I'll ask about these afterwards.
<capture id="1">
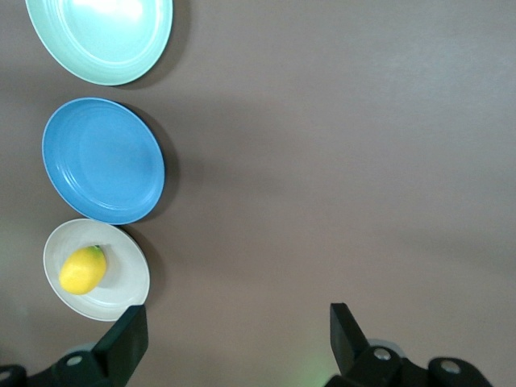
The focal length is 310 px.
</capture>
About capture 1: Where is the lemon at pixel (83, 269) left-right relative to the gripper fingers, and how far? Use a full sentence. Measured sideways from the fingers, the position of the lemon at pixel (83, 269) is 10.6 inches to the left.
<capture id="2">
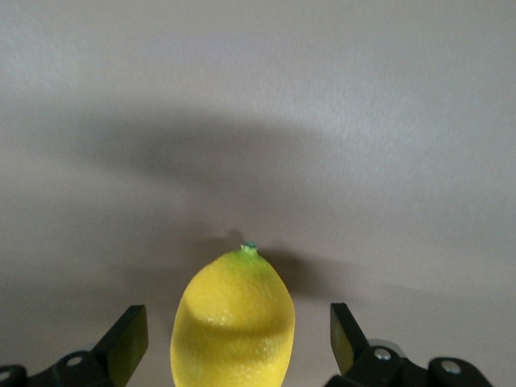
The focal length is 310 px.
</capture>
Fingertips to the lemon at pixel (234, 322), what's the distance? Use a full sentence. The lemon at pixel (234, 322) is located 1.1 inches from the end effector's fingertips.
